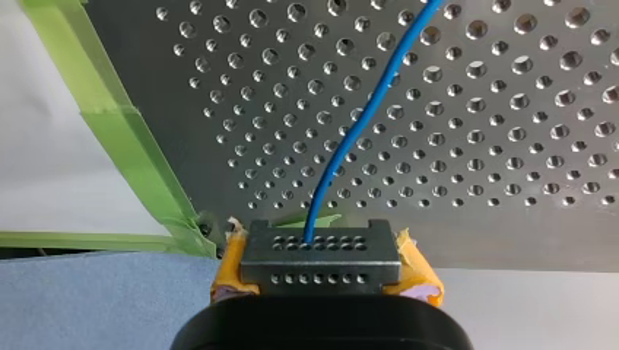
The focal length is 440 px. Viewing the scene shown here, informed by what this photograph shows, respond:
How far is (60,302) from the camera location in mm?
469

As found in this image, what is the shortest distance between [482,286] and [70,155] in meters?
0.330

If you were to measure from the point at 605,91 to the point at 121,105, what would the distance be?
10.60 inches

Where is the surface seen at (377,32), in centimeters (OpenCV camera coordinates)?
(3.2, -7.4, 21.2)

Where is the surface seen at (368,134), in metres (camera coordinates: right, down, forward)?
(0.033, -0.031, 0.255)

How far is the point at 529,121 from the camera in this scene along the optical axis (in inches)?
8.95

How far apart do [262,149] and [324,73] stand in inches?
2.80

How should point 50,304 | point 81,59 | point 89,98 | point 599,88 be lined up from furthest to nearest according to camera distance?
1. point 50,304
2. point 89,98
3. point 81,59
4. point 599,88

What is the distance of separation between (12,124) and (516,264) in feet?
1.221

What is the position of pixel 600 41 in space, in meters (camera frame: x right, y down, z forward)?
(0.127, -0.064, 0.193)

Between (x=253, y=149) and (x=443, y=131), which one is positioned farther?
(x=253, y=149)

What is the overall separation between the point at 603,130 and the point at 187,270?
35.1 centimetres

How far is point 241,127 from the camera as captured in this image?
10.69 inches

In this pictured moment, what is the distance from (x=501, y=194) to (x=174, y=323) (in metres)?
0.353

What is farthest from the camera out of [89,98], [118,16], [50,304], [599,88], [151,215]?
[50,304]

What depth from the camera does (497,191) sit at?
0.264 metres

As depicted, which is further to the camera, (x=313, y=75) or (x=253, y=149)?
(x=253, y=149)

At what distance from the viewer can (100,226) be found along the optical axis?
397 mm

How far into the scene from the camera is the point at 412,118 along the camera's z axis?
241mm

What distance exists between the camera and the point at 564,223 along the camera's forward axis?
0.889 feet

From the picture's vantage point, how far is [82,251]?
0.438 m

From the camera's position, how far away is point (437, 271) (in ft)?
1.125

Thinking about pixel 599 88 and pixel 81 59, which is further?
pixel 81 59
